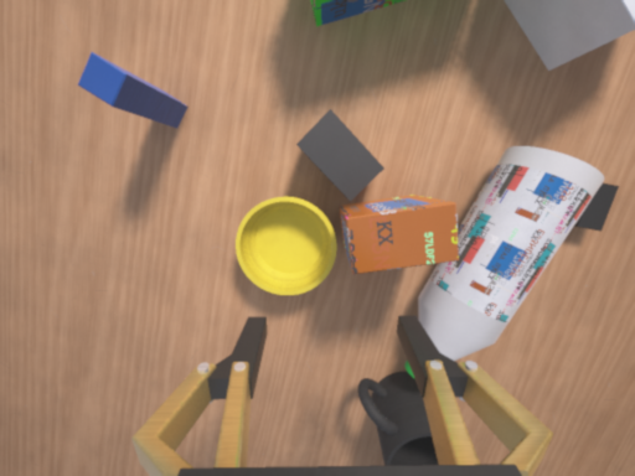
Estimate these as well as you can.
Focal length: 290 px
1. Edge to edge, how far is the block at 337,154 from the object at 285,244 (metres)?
0.024
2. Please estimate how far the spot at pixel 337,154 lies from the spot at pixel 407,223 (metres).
0.079
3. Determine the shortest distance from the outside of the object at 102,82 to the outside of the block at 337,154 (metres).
0.107
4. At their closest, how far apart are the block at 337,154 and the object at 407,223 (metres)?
0.006
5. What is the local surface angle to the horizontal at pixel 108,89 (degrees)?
0
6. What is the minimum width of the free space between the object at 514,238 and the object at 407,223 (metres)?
0.020
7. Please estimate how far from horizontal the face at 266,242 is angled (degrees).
0
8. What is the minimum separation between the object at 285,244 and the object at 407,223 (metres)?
0.008
